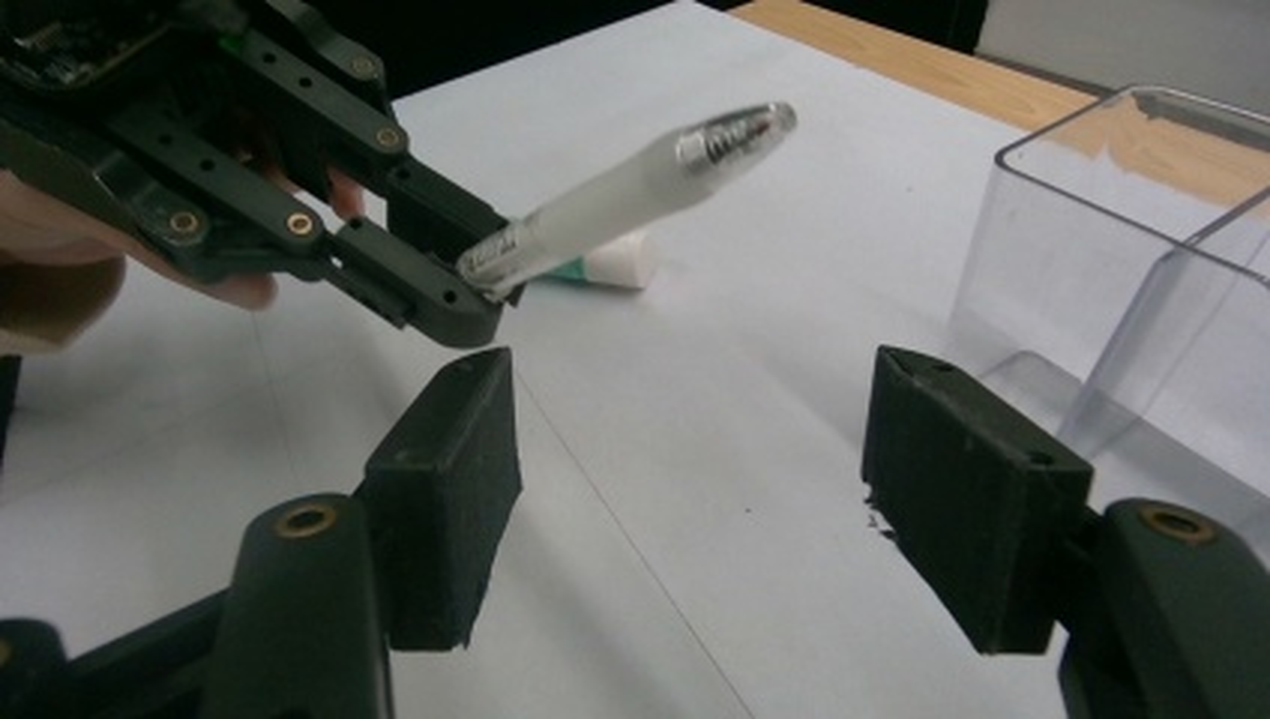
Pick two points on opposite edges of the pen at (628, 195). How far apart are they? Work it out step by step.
Actual size ~ 1.0 cm
Edge pixels: (612, 168), (644, 222)
Apparent size = sqrt((644 - 612)**2 + (222 - 168)**2) = 63 px
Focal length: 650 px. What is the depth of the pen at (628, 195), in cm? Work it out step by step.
Depth = focal length * actual size / apparent size = 650 * 1.0 / 63 = 10.3 cm
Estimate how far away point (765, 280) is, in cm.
28.9
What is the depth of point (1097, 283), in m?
0.144
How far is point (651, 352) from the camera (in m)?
0.267
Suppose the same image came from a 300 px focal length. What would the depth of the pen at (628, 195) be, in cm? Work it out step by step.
Depth = focal length * actual size / apparent size = 300 * 1.0 / 63 = 4.8 cm
